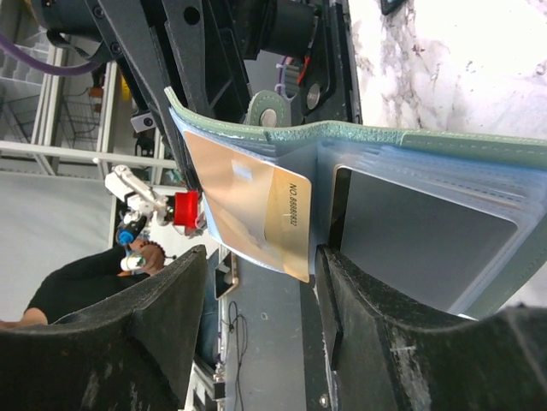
[request] If a cursor that belongs on the grey credit card seen at x=426, y=244 sat on the tan gold card seen at x=259, y=201 instead, which way would it be off, left or right?
[reply] Left
[request] If a hand at the photo's centre reaches for the grey credit card seen at x=426, y=244, does it go left or right?
[reply] Right
